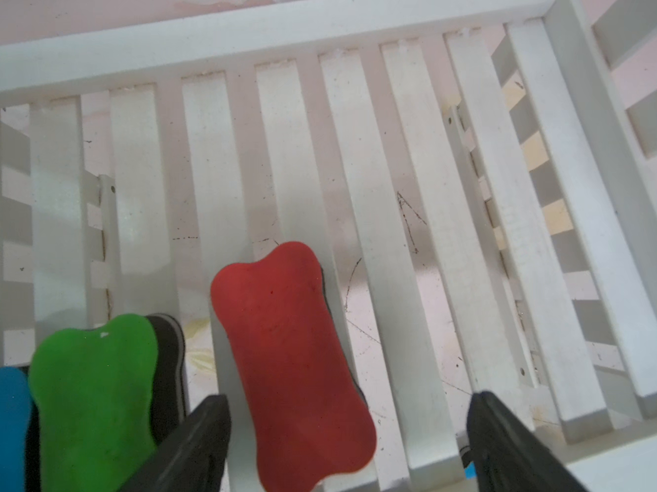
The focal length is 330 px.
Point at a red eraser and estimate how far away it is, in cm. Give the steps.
Location: (314, 424)
Endpoints: (243, 387), (343, 353)
Size in pixels = sqrt((343 - 243)^2 + (387 - 353)^2) = 106 px
True size ≈ 3.2 cm
Depth = focal length * true size / size in pixels = 330 * 3.2 / 106 = 10.0 cm
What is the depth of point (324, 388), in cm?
10.4
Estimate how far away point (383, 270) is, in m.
0.132
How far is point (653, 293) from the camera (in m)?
0.135
